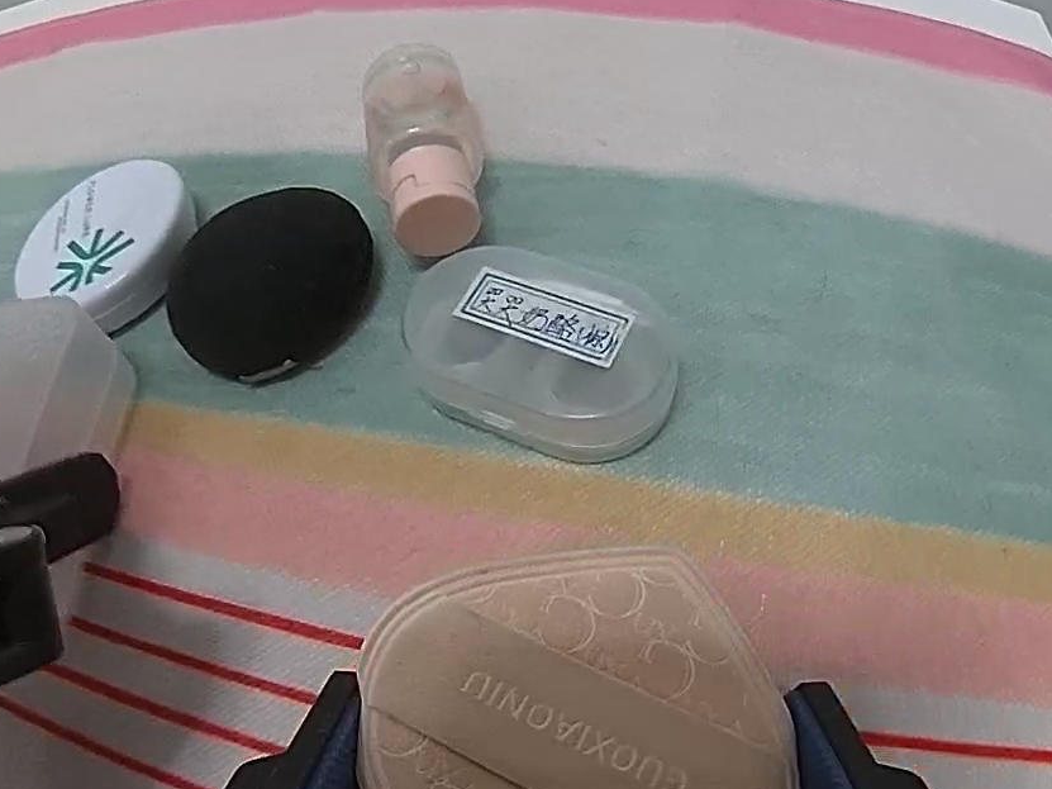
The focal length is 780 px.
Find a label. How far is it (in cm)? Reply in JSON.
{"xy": [543, 318], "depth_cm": 15.4}
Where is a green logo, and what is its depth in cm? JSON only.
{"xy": [108, 245], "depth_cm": 17.1}
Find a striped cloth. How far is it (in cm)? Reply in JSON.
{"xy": [950, 454], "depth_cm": 15.2}
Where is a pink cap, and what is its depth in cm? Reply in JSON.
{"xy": [425, 161], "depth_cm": 16.4}
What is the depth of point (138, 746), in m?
0.133
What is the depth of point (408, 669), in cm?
10.8
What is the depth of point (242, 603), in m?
0.145
